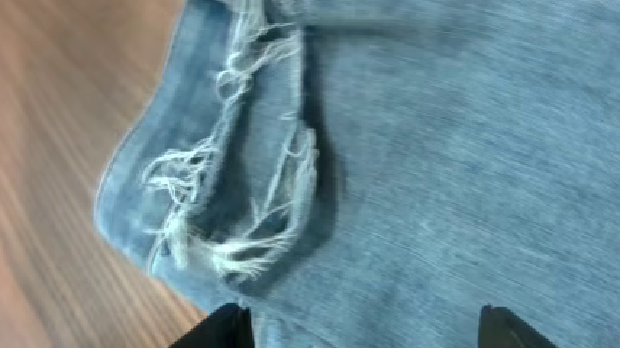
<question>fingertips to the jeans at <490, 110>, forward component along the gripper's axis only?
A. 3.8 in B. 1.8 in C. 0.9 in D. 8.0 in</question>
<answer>A</answer>
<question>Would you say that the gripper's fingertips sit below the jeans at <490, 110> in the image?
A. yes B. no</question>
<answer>A</answer>
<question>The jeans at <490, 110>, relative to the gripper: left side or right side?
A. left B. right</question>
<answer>B</answer>
